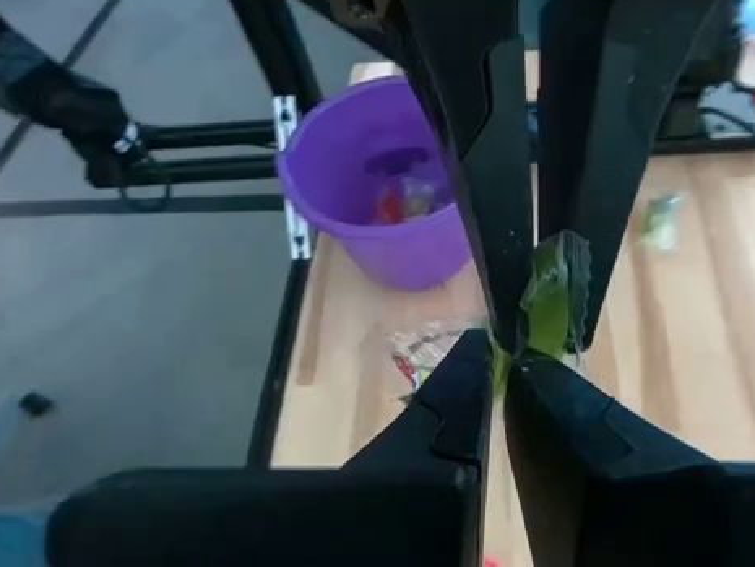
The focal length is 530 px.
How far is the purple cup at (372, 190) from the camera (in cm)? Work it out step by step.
Physical size ≈ 17.3 cm
Opposite edges: (328, 102), (421, 289)
Apparent size = √((421 - 328)² + (289 - 102)²) = 209 px
Distance from the camera = focal length · physical size / apparent size = 530 · 17.3 / 209 = 43.9 cm
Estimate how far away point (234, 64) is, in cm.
208.2
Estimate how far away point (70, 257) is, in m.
1.65
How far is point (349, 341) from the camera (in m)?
0.46
